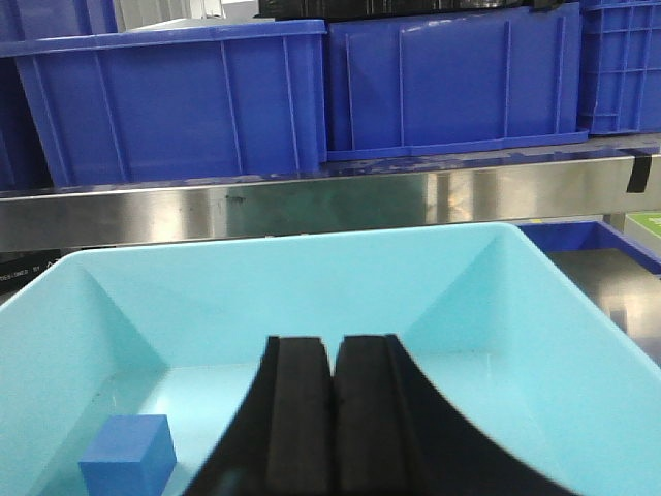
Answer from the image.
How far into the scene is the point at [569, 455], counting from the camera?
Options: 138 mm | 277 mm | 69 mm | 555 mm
277 mm
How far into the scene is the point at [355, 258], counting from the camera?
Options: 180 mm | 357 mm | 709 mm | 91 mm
357 mm
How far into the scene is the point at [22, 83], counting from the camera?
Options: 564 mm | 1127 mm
564 mm
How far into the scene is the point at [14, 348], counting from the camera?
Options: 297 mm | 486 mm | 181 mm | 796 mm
297 mm
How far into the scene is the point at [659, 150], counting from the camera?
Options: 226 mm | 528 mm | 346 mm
528 mm
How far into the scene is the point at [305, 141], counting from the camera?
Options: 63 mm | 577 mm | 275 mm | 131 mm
577 mm
